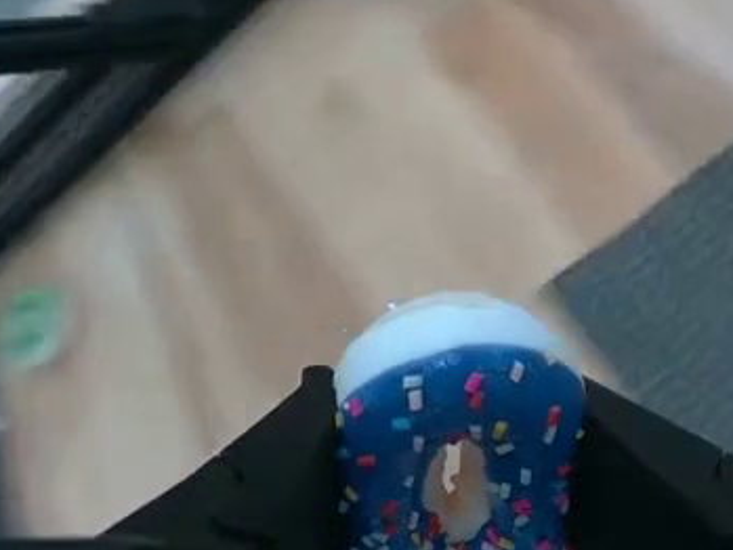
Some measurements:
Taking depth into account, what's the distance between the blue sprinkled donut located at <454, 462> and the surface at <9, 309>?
They're about 0.403 m apart.

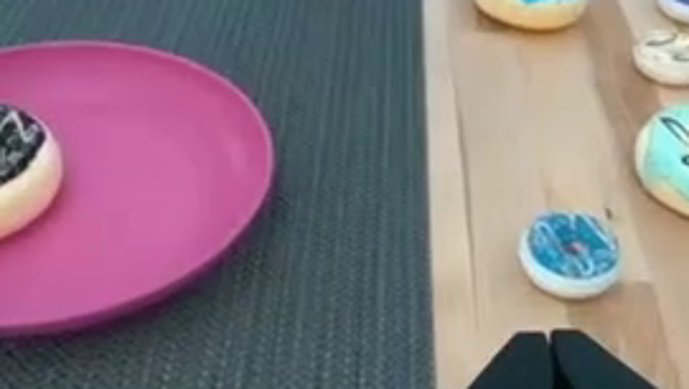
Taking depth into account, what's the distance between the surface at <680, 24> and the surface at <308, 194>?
They're about 0.338 m apart.

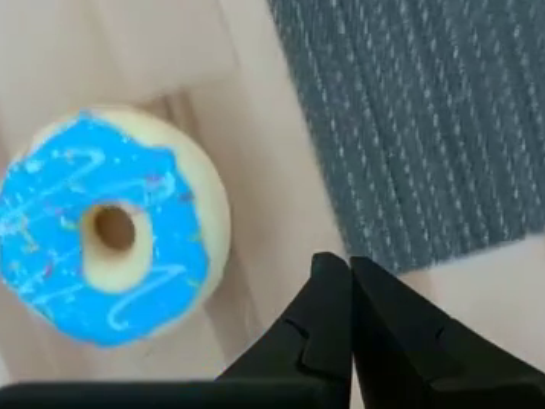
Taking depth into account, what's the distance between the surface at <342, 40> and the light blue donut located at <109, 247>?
They're about 0.112 m apart.

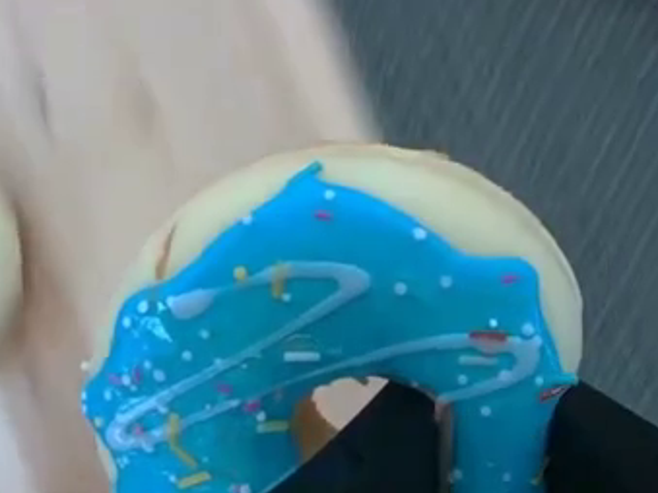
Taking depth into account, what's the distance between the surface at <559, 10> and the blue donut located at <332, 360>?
They're about 0.150 m apart.

